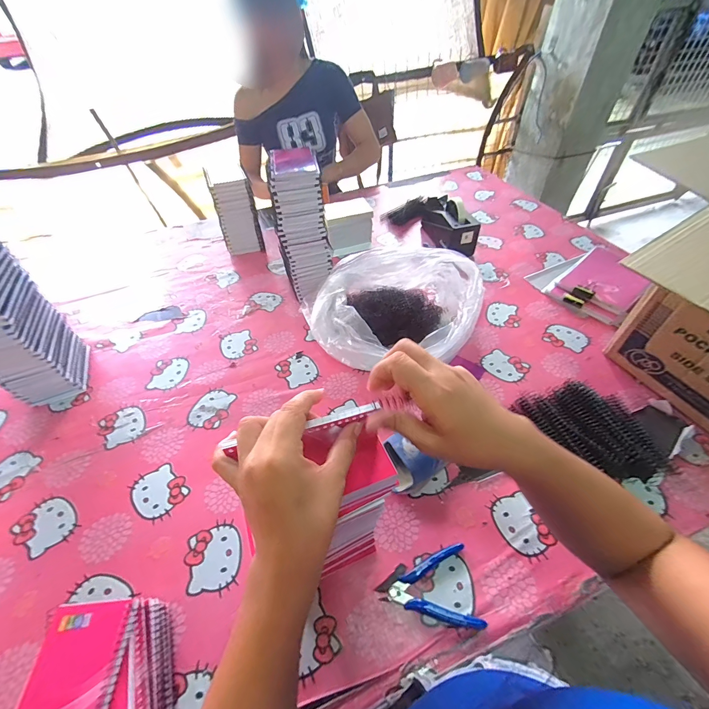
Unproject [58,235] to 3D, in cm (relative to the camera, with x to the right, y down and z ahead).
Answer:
(-127.1, -50.9, 147.0)

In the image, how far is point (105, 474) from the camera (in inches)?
21.48

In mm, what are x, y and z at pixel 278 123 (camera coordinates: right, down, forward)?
(-260, -785, 1165)

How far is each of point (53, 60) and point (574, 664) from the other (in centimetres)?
255.1

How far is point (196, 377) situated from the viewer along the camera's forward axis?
672 millimetres

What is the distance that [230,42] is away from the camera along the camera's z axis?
1253mm

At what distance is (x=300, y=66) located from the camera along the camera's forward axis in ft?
3.649

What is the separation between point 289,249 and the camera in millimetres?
709

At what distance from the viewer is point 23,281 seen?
58.5cm

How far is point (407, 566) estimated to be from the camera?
0.451 meters

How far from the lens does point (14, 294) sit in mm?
556

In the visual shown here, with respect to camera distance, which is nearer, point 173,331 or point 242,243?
point 173,331

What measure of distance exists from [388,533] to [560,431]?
307 millimetres

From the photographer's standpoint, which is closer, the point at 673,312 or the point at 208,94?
the point at 673,312

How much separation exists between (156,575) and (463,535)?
1.354ft

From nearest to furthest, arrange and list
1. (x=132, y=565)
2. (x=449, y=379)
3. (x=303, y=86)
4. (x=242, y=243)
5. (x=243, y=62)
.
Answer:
(x=449, y=379), (x=132, y=565), (x=242, y=243), (x=303, y=86), (x=243, y=62)

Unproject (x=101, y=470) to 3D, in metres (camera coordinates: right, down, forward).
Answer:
(-0.409, 0.187, 0.552)

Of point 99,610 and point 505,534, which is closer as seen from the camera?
point 99,610

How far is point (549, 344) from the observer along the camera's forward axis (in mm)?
705

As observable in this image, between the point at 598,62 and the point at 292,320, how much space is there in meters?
2.022

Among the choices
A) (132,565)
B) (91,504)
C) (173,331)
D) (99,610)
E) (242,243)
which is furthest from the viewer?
(242,243)

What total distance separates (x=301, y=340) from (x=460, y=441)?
52.2cm

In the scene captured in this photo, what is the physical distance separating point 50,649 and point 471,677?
412 millimetres
